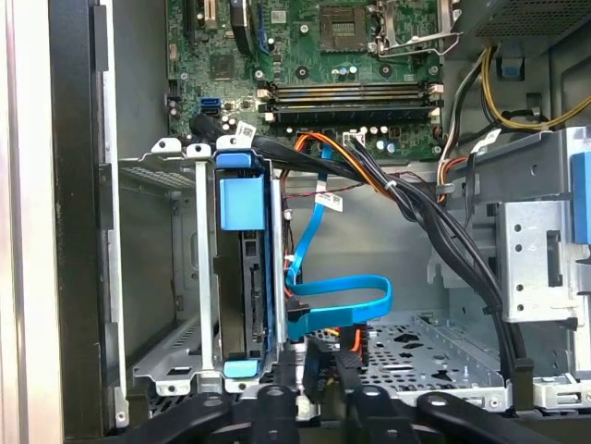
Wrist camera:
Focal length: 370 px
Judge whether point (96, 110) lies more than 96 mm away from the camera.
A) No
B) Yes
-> B
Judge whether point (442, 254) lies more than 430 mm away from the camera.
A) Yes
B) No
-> B
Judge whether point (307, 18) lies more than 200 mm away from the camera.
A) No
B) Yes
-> B
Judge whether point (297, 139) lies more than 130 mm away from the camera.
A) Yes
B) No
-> A
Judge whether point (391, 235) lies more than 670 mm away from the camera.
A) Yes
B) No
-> B
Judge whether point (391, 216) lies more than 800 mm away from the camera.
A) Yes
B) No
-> B
